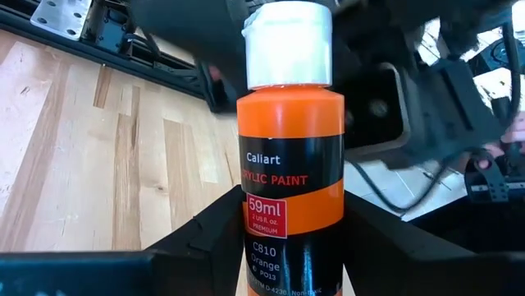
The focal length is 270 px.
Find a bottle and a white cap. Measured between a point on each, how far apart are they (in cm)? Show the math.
Bottle: pixel (290, 113), depth ≈ 7.4 cm
White cap: pixel (287, 32), depth ≈ 7.4 cm
Difference in the image plane ≈ 2.3 cm
Depth difference = 7.4 − 7.4 = 0.0 cm
Straight-line distance = √(difference in the image plane² + depth difference²) = √(2.3² + 0.0²) = 2.3 cm
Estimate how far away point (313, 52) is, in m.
0.076
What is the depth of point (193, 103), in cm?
44.9
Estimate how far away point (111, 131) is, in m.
0.310
